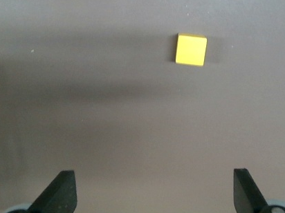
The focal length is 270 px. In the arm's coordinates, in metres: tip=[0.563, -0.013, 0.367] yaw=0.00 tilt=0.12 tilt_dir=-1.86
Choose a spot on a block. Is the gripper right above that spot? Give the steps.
Block: pixel (191, 50)
Where the gripper would land: (171, 63)
Offset right in the image ≈ 0.036 m
Offset up in the image ≈ 0.031 m
Image right, in the arm's axes = (cos(yaw), sin(yaw)) = (cos(0.00), sin(0.00)) = (1.000, 0.000)
Image up, in the arm's axes = (-sin(yaw), cos(yaw)) = (0.000, 1.000)
Move = offset right · image right + offset up · image up = 0.036 · (1.000, 0.000) + 0.031 · (0.000, 1.000) = (0.036, 0.031) m
Goal = tip + move = (0.563, -0.013) + (0.036, 0.031) = (0.599, 0.018) m
Distance to move = √(0.036² + 0.031²) = 0.048 m
Lined up (within 0.02 m)? 0.048 ≥ 0.02, so no
